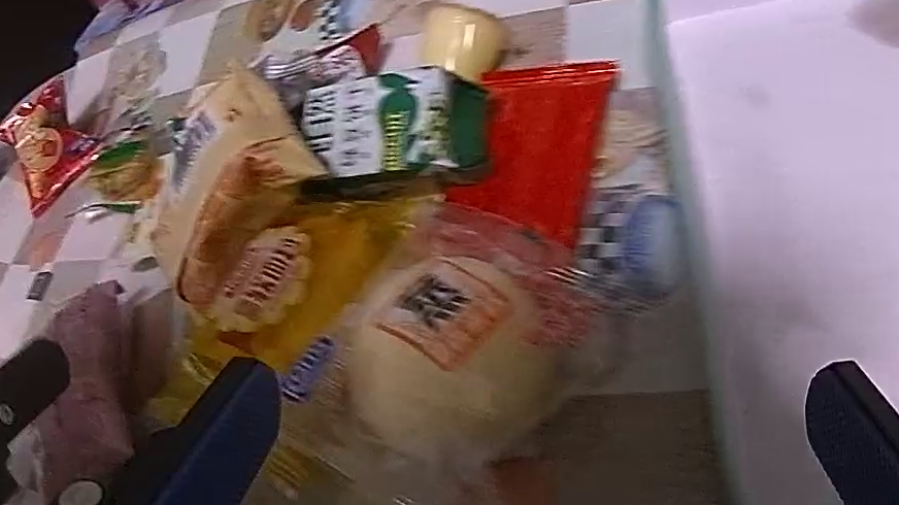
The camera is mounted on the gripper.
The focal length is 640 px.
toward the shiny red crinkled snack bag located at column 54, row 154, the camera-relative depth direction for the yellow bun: farther
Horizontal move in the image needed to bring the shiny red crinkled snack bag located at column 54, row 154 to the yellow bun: right.
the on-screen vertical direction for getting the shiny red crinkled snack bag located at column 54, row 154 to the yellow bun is down
